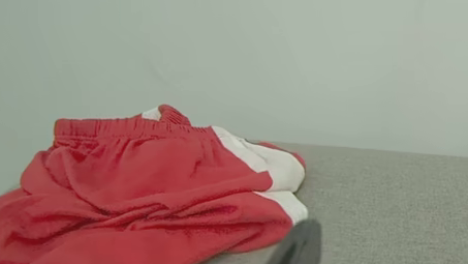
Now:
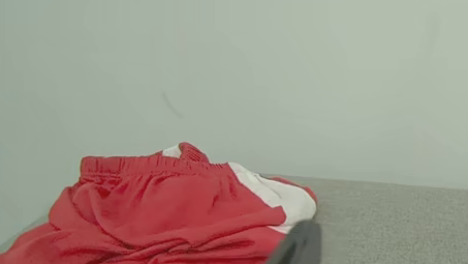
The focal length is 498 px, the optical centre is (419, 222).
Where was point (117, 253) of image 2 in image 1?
[92, 219]
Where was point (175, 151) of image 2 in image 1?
[154, 114]
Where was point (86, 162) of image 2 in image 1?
[60, 124]
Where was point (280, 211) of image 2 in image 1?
[266, 176]
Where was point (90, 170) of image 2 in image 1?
[64, 133]
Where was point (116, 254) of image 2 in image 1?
[91, 220]
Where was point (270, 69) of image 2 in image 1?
[255, 30]
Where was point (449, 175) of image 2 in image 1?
[443, 142]
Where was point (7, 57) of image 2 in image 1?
out of view
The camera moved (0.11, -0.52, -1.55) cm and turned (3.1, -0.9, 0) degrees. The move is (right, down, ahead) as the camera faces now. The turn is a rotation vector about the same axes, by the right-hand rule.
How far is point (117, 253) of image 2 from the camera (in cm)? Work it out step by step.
Same point in image 1: (92, 219)
Lens distortion: too large to triangulate
Depth ≈ 29.8 cm
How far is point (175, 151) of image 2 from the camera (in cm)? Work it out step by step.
Same point in image 1: (154, 114)
Lens distortion: small
With the camera's turn undone = (154, 114) rotated by (-3.1, 0.9, 0) degrees = (167, 143)
Disparity in x = 167 - 175 = -8 px, too small to triangulate
Depth ≈ 40.9 cm
